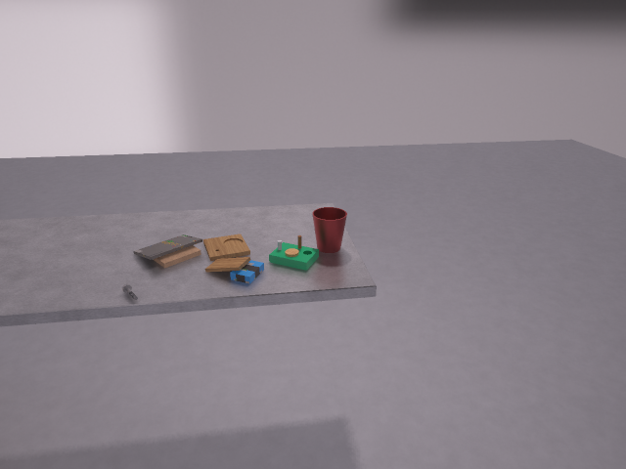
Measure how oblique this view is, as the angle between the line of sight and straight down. about 65°
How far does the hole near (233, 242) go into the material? about 0.5 centimeters
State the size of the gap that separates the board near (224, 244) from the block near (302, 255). about 6.3 centimeters
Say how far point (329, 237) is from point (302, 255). about 8.4 centimeters
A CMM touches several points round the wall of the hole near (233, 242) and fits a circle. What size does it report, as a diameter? about 5.1 centimeters
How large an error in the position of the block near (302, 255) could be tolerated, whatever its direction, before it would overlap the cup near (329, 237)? about 2.3 centimeters
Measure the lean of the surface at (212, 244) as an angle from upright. about 90°
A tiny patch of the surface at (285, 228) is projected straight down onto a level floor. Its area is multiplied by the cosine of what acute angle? about 0°
